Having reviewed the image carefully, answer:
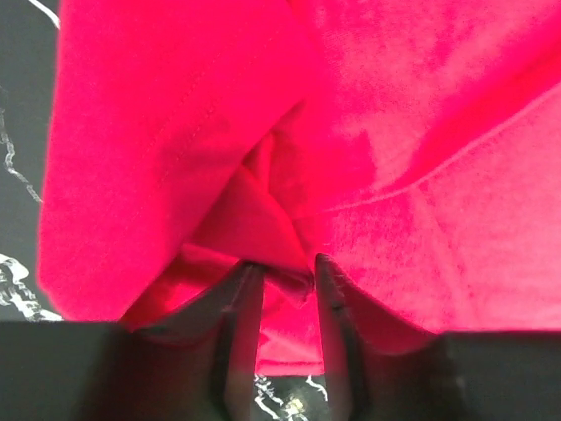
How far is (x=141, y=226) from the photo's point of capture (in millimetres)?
99

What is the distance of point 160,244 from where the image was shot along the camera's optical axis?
0.102m

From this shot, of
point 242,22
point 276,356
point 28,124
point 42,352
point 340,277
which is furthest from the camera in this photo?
point 276,356

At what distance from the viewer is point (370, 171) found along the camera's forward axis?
136 millimetres

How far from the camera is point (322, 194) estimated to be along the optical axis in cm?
14.1

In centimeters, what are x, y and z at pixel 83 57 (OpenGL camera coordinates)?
(-4.4, 3.4, -8.8)

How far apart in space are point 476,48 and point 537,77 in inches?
0.87

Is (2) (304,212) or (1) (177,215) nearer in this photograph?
(1) (177,215)

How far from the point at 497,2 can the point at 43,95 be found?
0.146 meters

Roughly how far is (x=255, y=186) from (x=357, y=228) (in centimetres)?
4.8

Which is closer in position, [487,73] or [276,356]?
[487,73]

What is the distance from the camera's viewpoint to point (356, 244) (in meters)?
0.156

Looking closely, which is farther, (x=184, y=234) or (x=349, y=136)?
(x=349, y=136)

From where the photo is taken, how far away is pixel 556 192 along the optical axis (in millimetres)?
142

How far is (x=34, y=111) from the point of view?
0.444 ft

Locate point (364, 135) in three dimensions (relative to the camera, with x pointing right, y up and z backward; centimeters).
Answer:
(2.9, 2.5, -13.1)

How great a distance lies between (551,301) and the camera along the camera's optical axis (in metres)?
0.170

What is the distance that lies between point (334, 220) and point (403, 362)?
0.109 m

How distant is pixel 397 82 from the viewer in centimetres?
12.4

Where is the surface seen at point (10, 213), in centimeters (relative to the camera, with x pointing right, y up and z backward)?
(-10.7, -0.1, -15.7)

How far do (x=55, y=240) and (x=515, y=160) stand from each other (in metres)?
0.149

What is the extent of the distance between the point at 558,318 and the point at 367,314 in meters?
0.144

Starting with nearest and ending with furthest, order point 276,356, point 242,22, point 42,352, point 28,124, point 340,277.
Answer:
point 42,352
point 242,22
point 340,277
point 28,124
point 276,356
